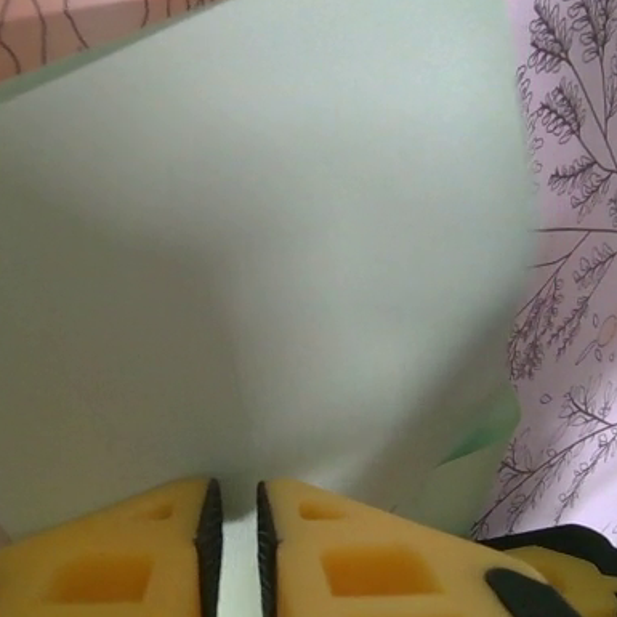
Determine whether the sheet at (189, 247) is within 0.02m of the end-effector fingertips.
nope
